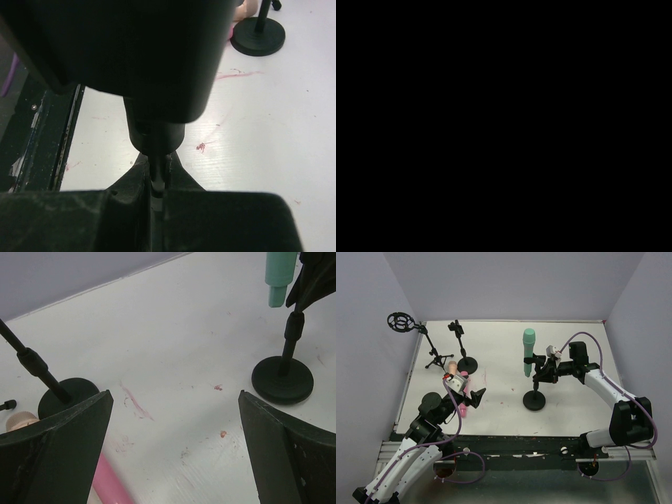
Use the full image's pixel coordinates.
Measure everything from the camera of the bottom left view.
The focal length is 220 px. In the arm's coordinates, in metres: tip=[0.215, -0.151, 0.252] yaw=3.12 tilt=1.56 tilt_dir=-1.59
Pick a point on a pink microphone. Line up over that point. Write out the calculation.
Pink microphone: at (111, 486)
Where the gripper would land: (186, 482)
Error right in the picture ≈ -0.102 m
Error up in the picture ≈ -0.011 m
Picture right, in the arm's axes = (cos(yaw), sin(yaw)) = (cos(3.12), sin(3.12)) = (-1.000, 0.022)
Picture up, in the arm's axes = (-sin(yaw), cos(yaw)) = (-0.022, -1.000)
Move = error right × picture right + error up × picture up = -0.102 × (-1.000, 0.022) + (-0.011) × (-0.022, -1.000) = (0.102, 0.009) m
Target = tip + move = (0.215, -0.151) + (0.102, 0.009) = (0.317, -0.142) m
Length of the move = √(0.102² + 0.009²) = 0.102 m
Lined up already (within 0.02 m)? 0.102 ≥ 0.02, so no
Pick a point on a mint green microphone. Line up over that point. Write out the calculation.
Mint green microphone: at (281, 263)
Where the gripper would land: (186, 482)
Error right in the picture ≈ 0.115 m
Error up in the picture ≈ 0.171 m
Picture right, in the arm's axes = (cos(yaw), sin(yaw)) = (cos(3.12), sin(3.12)) = (-1.000, 0.022)
Picture up, in the arm's axes = (-sin(yaw), cos(yaw)) = (-0.022, -1.000)
Move = error right × picture right + error up × picture up = 0.115 × (-1.000, 0.022) + 0.171 × (-0.022, -1.000) = (-0.119, -0.168) m
Target = tip + move = (0.215, -0.151) + (-0.119, -0.168) = (0.096, -0.319) m
Length of the move = √((-0.119)² + (-0.168)²) = 0.206 m
Lined up already (within 0.02 m)? 0.206 ≥ 0.02, so no
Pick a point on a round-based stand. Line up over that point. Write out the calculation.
Round-based stand: at (282, 379)
Where the gripper would land: (186, 482)
Error right in the picture ≈ 0.184 m
Error up in the picture ≈ 0.174 m
Picture right, in the arm's axes = (cos(yaw), sin(yaw)) = (cos(3.12), sin(3.12)) = (-1.000, 0.022)
Picture up, in the arm's axes = (-sin(yaw), cos(yaw)) = (-0.022, -1.000)
Move = error right × picture right + error up × picture up = 0.184 × (-1.000, 0.022) + 0.174 × (-0.022, -1.000) = (-0.188, -0.170) m
Target = tip + move = (0.215, -0.151) + (-0.188, -0.170) = (0.027, -0.321) m
Length of the move = √((-0.188)² + (-0.170)²) = 0.253 m
Lined up already (within 0.02 m)? 0.253 ≥ 0.02, so no
